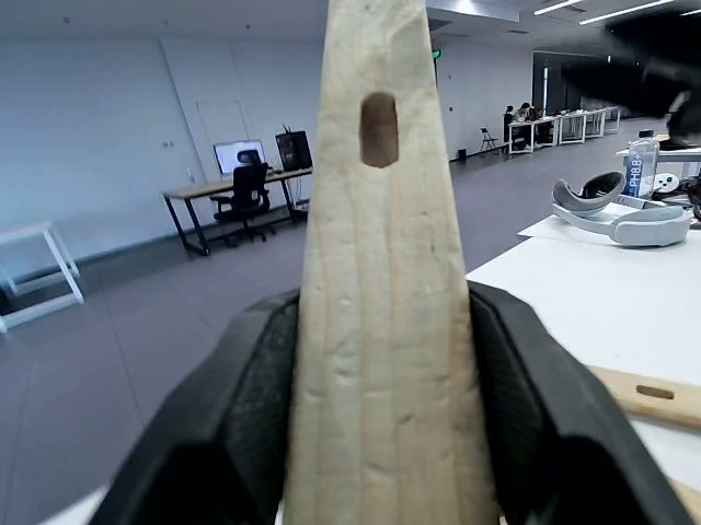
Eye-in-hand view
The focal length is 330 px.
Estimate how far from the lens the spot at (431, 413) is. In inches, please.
roughly 3 in
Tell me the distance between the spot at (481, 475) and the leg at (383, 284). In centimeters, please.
roughly 4 cm
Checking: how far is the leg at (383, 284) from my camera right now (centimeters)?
roughly 8 cm
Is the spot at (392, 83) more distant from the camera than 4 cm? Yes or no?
yes
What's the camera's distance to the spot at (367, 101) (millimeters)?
roughly 90 mm
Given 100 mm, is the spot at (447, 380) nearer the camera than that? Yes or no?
yes
